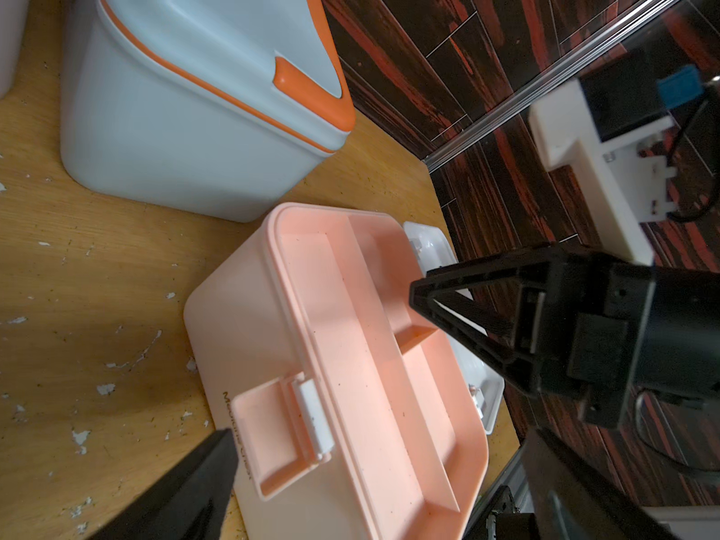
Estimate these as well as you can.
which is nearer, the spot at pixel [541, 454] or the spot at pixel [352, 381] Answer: The spot at pixel [541, 454], by the look of it.
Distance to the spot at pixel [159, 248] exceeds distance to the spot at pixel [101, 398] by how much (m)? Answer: Approximately 0.058 m.
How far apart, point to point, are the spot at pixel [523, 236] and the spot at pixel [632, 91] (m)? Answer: approx 0.667 m
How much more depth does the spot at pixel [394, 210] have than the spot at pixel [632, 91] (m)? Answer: The spot at pixel [394, 210] is 0.483 m farther back.
